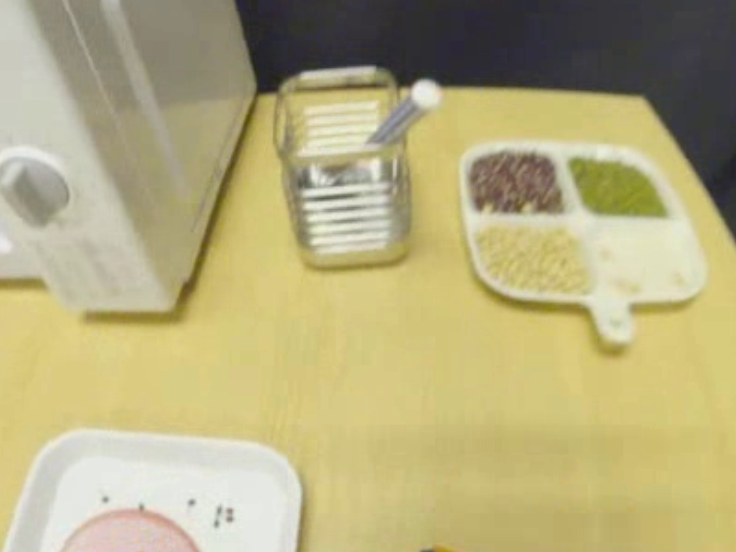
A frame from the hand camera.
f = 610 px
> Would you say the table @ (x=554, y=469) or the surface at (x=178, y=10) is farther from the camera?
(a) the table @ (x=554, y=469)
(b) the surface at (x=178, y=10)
b
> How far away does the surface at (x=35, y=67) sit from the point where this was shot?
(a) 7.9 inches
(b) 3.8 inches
a
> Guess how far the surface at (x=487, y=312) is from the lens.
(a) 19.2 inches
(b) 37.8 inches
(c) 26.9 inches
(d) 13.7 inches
d
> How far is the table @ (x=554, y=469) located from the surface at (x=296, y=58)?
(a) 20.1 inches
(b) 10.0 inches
a
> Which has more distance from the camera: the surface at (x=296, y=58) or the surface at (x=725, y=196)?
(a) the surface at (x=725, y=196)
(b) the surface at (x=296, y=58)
a
